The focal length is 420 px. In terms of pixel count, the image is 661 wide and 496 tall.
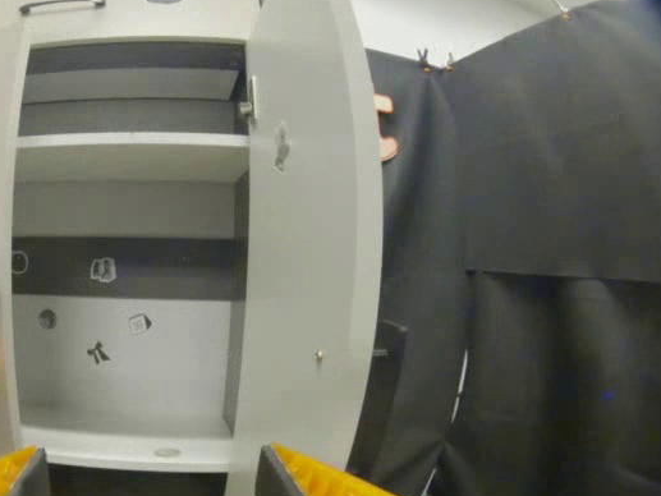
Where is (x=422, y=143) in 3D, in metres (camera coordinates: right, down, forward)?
(0.305, -0.351, 1.207)

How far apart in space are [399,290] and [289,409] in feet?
2.927

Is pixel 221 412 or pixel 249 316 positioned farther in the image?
pixel 221 412

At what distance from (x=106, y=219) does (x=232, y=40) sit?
44.7 centimetres

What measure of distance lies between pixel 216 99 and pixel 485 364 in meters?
1.028

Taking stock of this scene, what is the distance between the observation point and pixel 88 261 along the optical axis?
0.655 metres

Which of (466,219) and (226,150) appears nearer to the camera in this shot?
(226,150)

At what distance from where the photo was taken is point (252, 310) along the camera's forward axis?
41.7 cm

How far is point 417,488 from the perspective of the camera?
1143 mm

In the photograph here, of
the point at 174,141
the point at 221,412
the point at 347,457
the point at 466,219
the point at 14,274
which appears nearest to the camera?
the point at 347,457

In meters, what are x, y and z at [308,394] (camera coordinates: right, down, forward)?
(-0.008, 0.099, 0.237)

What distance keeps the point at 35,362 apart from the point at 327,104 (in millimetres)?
751

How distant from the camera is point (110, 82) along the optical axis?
54.4cm

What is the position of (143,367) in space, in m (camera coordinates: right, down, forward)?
(-0.349, 0.263, 0.694)

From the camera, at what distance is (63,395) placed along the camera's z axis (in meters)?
0.621

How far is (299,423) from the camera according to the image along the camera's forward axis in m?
0.241

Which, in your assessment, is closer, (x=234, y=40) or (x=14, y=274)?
(x=234, y=40)

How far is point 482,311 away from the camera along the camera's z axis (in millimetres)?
1151

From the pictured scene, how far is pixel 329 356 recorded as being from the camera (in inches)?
8.47

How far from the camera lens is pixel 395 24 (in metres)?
1.283

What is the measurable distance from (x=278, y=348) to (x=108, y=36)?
0.446 metres

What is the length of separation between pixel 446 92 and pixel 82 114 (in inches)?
44.37

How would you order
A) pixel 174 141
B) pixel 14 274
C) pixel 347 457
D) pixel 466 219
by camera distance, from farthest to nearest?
1. pixel 466 219
2. pixel 14 274
3. pixel 174 141
4. pixel 347 457
